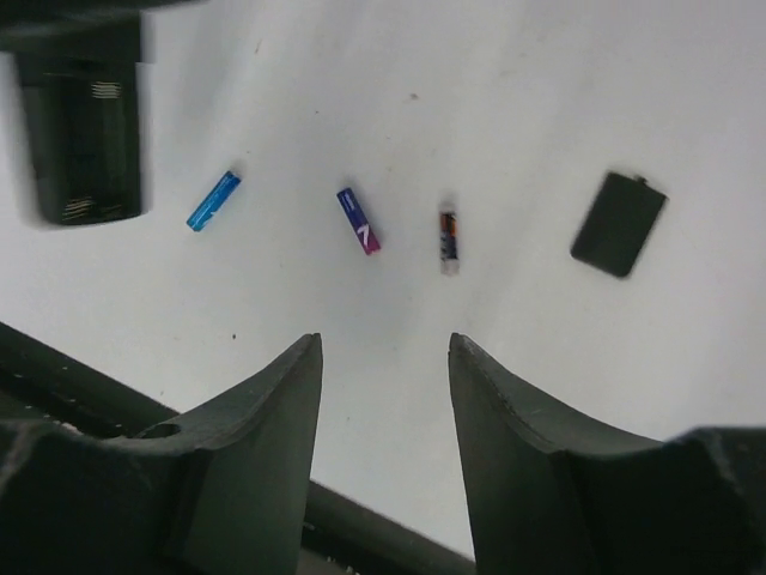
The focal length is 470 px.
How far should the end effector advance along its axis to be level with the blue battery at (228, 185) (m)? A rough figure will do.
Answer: 0.16 m
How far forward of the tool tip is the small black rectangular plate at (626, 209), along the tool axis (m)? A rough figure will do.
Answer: 0.13 m
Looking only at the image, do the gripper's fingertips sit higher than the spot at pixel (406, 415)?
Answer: yes
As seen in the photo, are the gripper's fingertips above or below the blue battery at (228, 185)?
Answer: below
